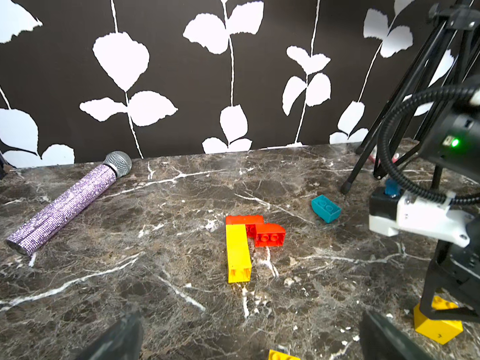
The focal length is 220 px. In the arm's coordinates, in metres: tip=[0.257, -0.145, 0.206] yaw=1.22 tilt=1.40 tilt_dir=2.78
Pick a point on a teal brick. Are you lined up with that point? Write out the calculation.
Teal brick: pixel (325, 208)
Spot straight below the gripper: below the picture
Error right in the picture ≈ 0.163 m
Error up in the picture ≈ 0.281 m
Picture right, in the arm's axes = (cos(yaw), sin(yaw)) = (cos(1.22), sin(1.22)) = (0.344, 0.939)
Picture up, in the arm's axes = (-sin(yaw), cos(yaw)) = (-0.939, 0.344)
Move = error right * picture right + error up * picture up = 0.163 * (0.344, 0.939) + 0.281 * (-0.939, 0.344) = (-0.208, 0.250) m
Goal = tip + move = (0.257, -0.145) + (-0.208, 0.250) = (0.049, 0.105) m
Length of the move = sqrt((-0.208)^2 + 0.250^2) = 0.325 m
Lined up (within 0.02 m)? 0.325 >= 0.02, so no
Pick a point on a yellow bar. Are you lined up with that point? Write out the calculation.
Yellow bar: pixel (237, 254)
Spot straight below the gripper: below the picture
Error right in the picture ≈ -0.001 m
Error up in the picture ≈ 0.162 m
Picture right, in the arm's axes = (cos(yaw), sin(yaw)) = (cos(1.22), sin(1.22)) = (0.344, 0.939)
Picture up, in the arm's axes = (-sin(yaw), cos(yaw)) = (-0.939, 0.344)
Move = error right * picture right + error up * picture up = -0.001 * (0.344, 0.939) + 0.162 * (-0.939, 0.344) = (-0.152, 0.055) m
Goal = tip + move = (0.257, -0.145) + (-0.152, 0.055) = (0.105, -0.090) m
Length of the move = sqrt((-0.152)^2 + 0.055^2) = 0.162 m
Lined up (within 0.02 m)? 0.162 >= 0.02, so no
